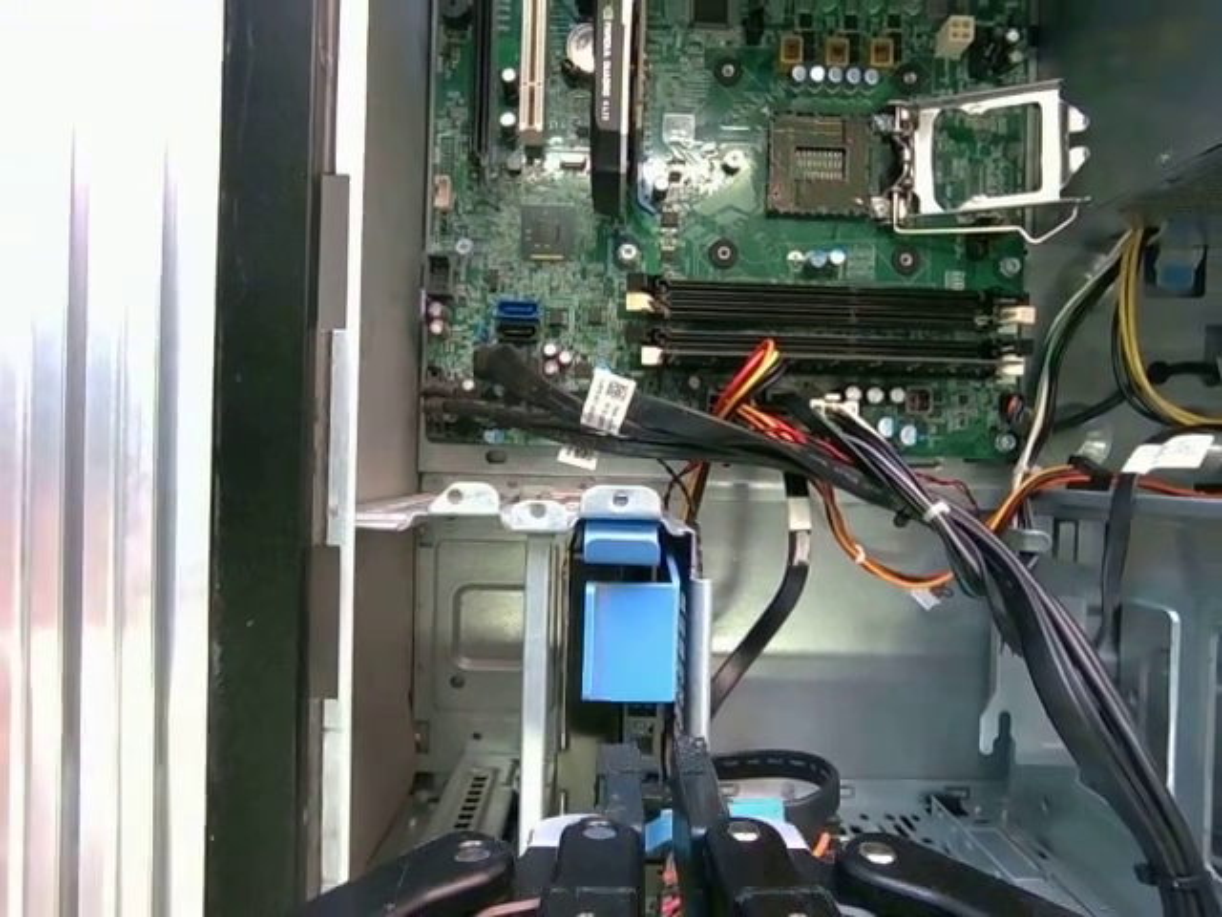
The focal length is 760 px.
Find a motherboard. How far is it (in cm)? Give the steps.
Position in the image: (663, 172)
Opposite edges: (431, 214), (986, 229)
Apparent size = √((986 − 431)² + (229 − 214)²) = 555 px
Actual size ≈ 22.2 cm
Distance = focal length × actual size / apparent size = 760 × 22.2 / 555 = 30.4 cm
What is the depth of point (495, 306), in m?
0.304
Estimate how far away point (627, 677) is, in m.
0.167
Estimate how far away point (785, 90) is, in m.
0.307
